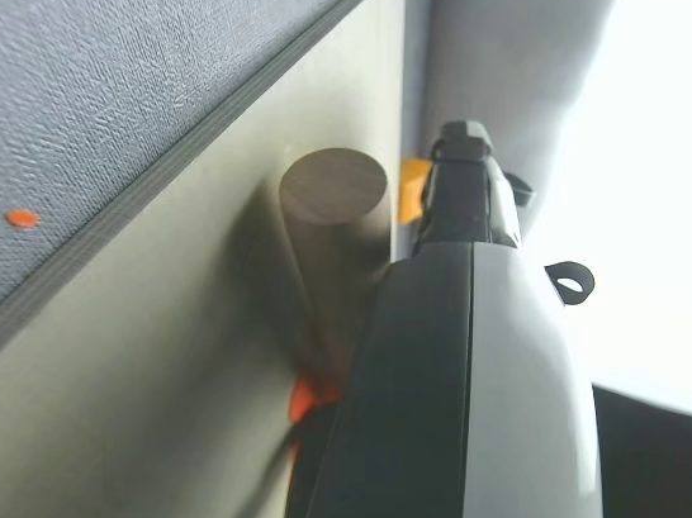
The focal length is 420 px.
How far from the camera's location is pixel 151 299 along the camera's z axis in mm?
82

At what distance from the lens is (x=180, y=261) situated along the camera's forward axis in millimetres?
87

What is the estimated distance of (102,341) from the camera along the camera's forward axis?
0.074 meters

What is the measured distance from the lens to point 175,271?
0.283 ft

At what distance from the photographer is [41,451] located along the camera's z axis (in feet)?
0.219

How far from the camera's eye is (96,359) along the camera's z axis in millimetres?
73

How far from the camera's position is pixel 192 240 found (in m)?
0.088

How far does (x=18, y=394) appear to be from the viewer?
6.2 cm

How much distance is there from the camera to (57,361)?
67mm
